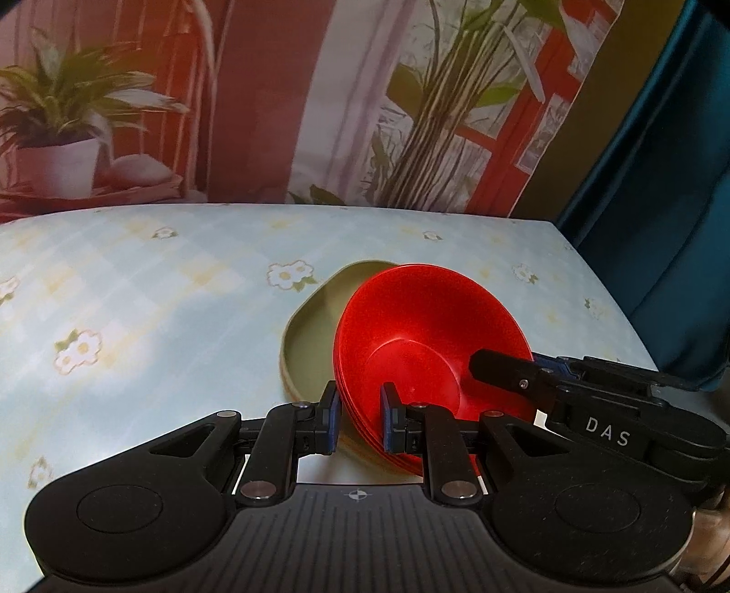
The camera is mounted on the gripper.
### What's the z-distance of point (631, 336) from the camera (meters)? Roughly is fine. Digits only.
0.42

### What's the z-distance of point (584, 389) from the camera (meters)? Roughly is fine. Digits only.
0.13

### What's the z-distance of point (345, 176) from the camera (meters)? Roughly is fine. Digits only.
0.45

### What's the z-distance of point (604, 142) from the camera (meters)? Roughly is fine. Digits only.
0.53

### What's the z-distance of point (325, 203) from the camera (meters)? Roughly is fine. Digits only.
0.48

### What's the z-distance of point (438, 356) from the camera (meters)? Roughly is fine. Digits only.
0.21

